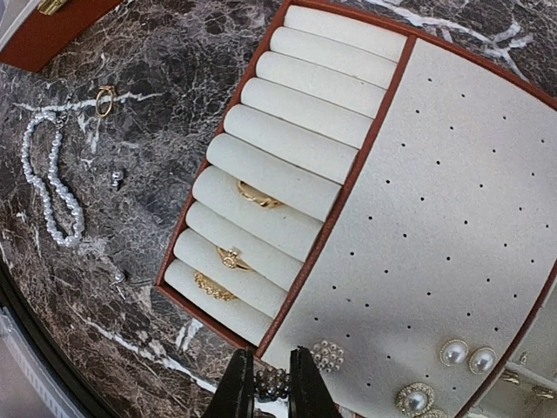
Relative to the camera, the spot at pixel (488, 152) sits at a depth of 8.7cm.
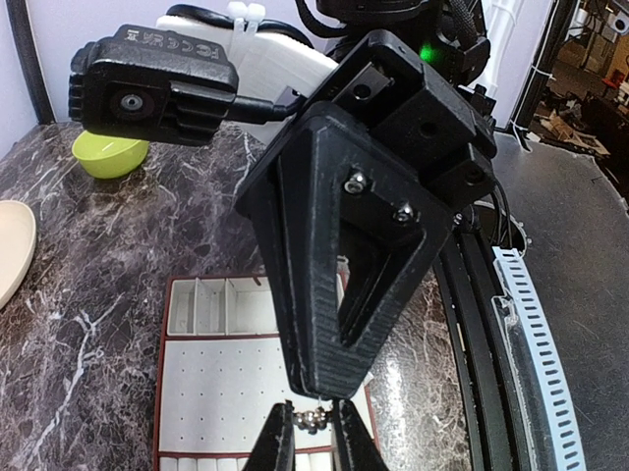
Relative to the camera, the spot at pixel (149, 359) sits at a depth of 24.8cm.
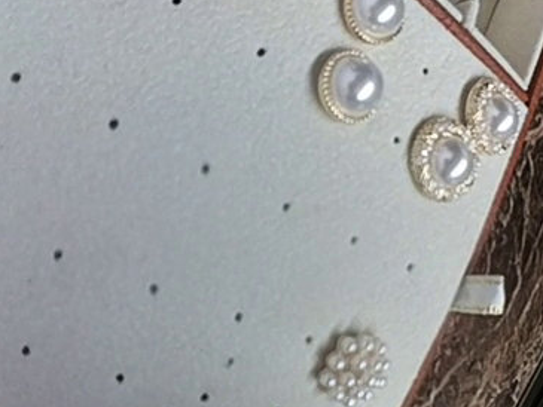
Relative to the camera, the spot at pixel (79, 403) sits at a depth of 6.7cm.
